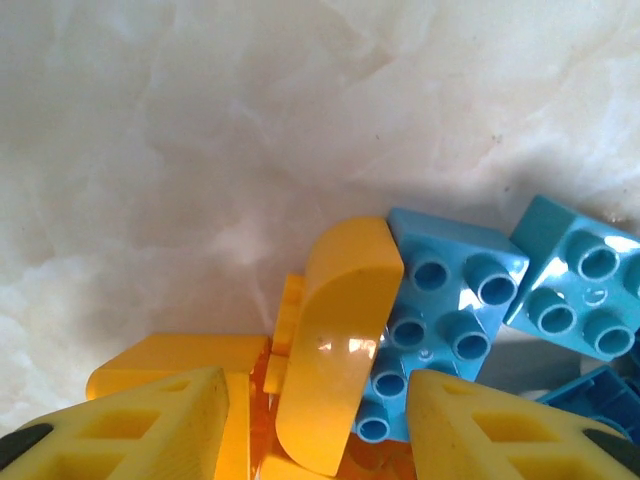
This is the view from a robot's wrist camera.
real length of the rounded yellow brick located at (335,330)? Tell me briefly. Probably 6.6 centimeters.
Please compute the straight-line distance between the rounded yellow brick located at (335,330) and the blue brick located at (445,300). Tell me briefly. Around 2.9 centimeters.
For a two-finger grasp, how wide is the rounded yellow brick located at (335,330)? Tell me briefly. roughly 1.8 centimeters
